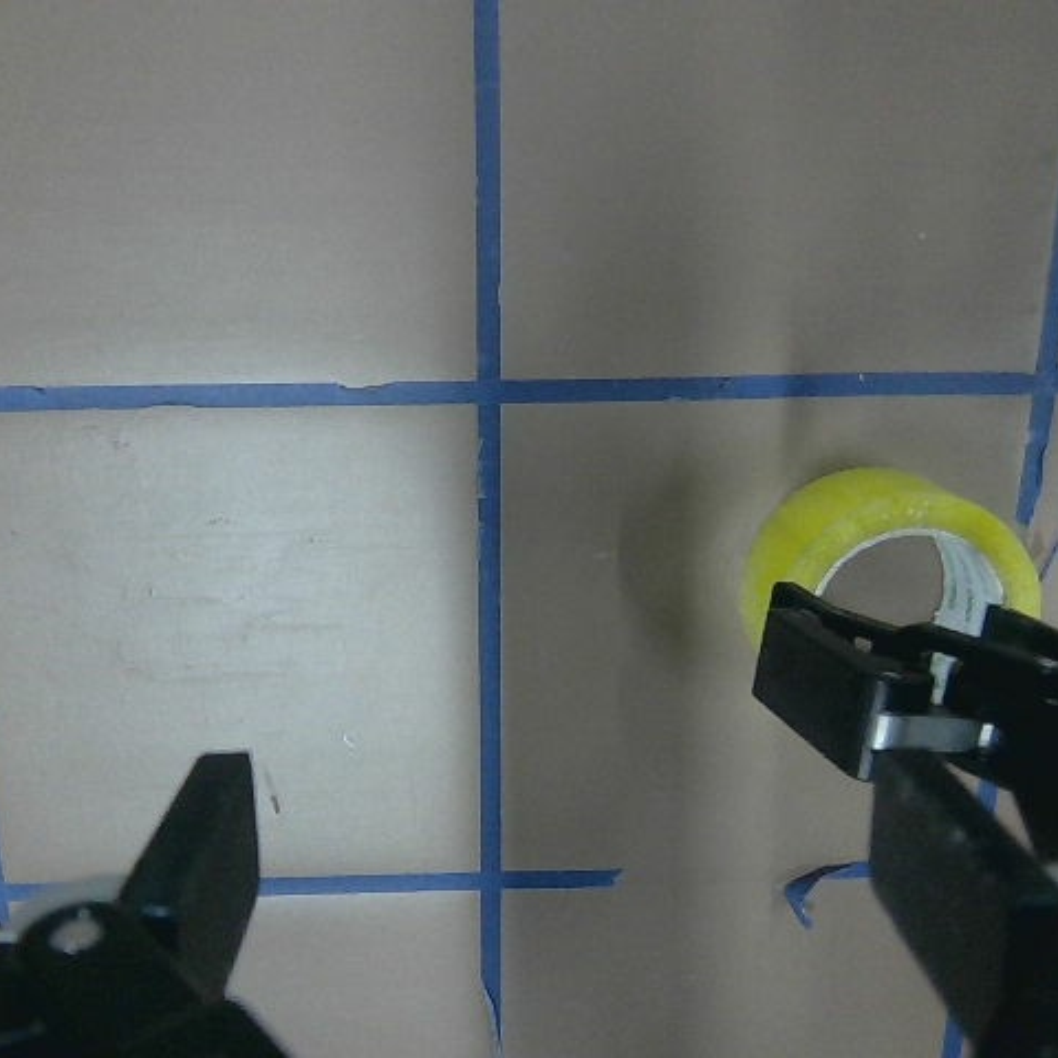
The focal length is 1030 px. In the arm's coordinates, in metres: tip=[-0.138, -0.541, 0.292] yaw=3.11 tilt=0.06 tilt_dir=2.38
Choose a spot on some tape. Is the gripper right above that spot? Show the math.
Tape: at (849, 512)
Spot straight below the gripper: (499, 449)
Error right in the picture ≈ 0.138 m
Error up in the picture ≈ -0.021 m
Picture right, in the arm's axes = (cos(yaw), sin(yaw)) = (cos(3.11), sin(3.11)) = (-1.000, 0.032)
Picture up, in the arm's axes = (-sin(yaw), cos(yaw)) = (-0.032, -1.000)
Move = error right × picture right + error up × picture up = 0.138 × (-1.000, 0.032) + (-0.021) × (-0.032, -1.000) = (-0.137, 0.025) m
Target = tip + move = (-0.138, -0.541) + (-0.137, 0.025) = (-0.275, -0.516) m
Length of the move = √((-0.137)² + 0.025²) = 0.139 m
Lined up (within 0.02 m)? 0.139 ≥ 0.02, so no
